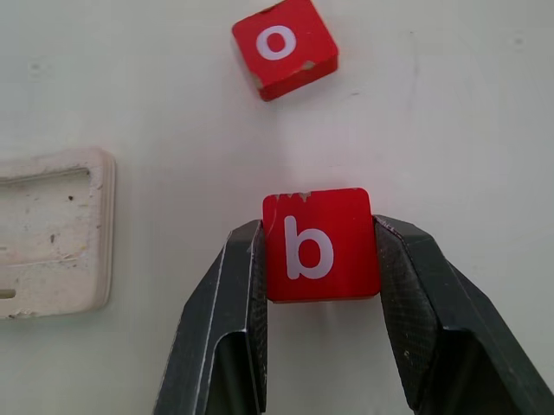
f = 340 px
I want to know how far the point at (191, 162) is from the camera.

0.13 m.

Next, the distance between the point at (402, 108) and the point at (305, 201).

0.05 m.

Need depth of the point at (305, 201) from the camera.

0.10 m.

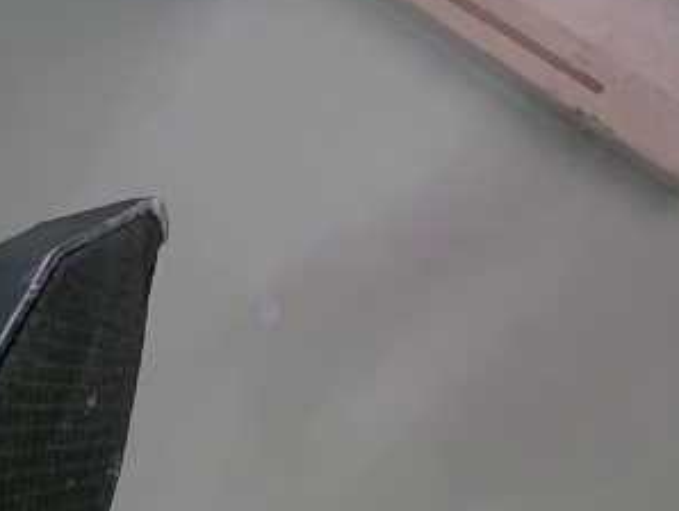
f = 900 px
I want to know how far the point at (452, 108) is from the camera.

0.22 m.

Next, the distance between the point at (427, 23) and the point at (452, 108).

0.03 m.

Need depth of the point at (623, 65) from the camera.

0.21 m.

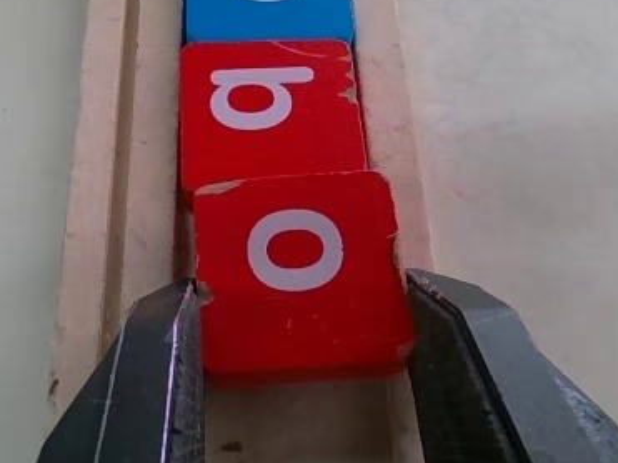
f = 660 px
I want to know how far the point at (35, 363) is from the camera.

0.10 m.

Next, the distance between the point at (402, 360) and the point at (289, 54).

0.06 m.

Need depth of the point at (282, 92) from the camera.

0.11 m.

